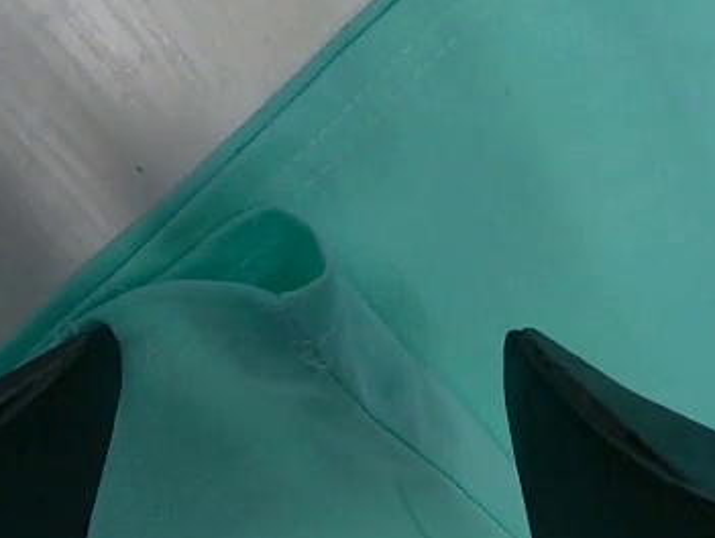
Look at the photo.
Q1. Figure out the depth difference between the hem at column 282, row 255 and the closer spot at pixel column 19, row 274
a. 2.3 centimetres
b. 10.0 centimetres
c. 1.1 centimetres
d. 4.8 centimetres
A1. a. 2.3 centimetres

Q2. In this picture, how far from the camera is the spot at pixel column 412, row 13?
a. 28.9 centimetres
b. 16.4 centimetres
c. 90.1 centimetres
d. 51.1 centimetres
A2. b. 16.4 centimetres

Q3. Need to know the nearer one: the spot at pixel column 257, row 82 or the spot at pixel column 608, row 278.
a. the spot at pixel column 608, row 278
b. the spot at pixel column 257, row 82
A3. b. the spot at pixel column 257, row 82

